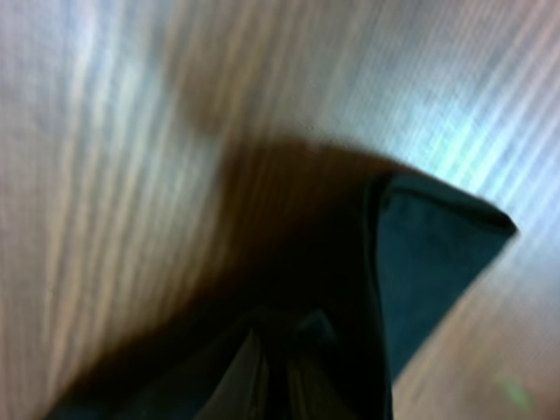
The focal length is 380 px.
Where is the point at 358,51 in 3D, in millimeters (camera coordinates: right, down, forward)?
(31, -63, 151)

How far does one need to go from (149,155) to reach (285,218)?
0.068 meters

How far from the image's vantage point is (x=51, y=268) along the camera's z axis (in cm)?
18.1

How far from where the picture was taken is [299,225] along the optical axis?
0.184 metres

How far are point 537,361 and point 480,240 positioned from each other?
0.119 metres

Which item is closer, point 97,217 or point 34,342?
point 97,217

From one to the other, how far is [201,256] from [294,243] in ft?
0.153

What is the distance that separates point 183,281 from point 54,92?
0.103m

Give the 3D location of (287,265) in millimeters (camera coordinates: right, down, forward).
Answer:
(4, 28, 193)

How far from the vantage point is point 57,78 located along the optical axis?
0.471ft

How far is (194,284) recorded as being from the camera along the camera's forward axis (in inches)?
7.63

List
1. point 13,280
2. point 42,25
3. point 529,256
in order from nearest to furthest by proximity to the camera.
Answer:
point 42,25
point 13,280
point 529,256

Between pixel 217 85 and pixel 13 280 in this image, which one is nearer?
pixel 217 85

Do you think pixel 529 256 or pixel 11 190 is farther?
pixel 529 256

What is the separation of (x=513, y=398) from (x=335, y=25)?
0.278 metres

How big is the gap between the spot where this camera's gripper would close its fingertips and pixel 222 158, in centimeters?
9.3

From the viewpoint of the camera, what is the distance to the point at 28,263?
17.9cm

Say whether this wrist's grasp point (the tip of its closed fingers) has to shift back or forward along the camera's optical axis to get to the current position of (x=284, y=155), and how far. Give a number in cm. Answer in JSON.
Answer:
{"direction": "forward", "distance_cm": 7.3}

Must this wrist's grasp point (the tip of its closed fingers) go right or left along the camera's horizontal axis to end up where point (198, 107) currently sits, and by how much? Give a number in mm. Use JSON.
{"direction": "left", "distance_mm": 32}

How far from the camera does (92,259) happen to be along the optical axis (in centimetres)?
18.1

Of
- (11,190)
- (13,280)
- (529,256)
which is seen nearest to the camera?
(11,190)

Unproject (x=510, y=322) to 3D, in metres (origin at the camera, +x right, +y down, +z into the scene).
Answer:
(0.141, 0.069, 0.231)

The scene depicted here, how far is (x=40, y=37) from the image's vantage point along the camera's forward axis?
0.449ft

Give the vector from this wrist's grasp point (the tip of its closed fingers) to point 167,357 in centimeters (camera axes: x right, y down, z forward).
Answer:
(-6.3, 5.0, 12.0)

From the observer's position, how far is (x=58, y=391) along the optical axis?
220mm

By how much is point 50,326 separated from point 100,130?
0.114 m

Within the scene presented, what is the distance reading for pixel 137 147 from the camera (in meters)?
0.159
